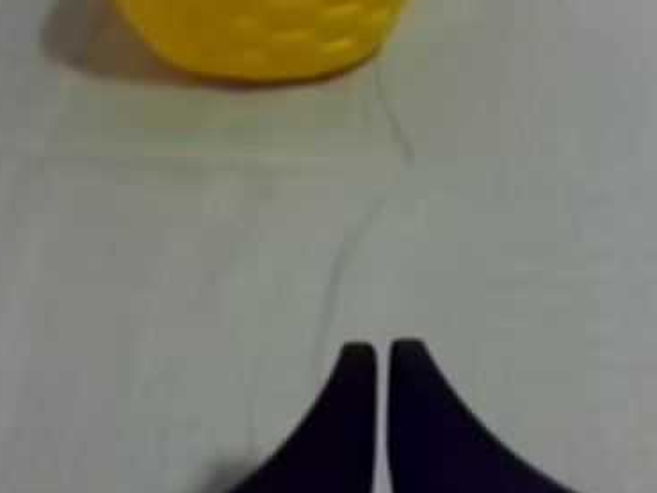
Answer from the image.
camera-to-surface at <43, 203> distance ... 32cm
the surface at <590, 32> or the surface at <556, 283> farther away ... the surface at <590, 32>
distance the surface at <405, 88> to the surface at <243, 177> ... 10cm
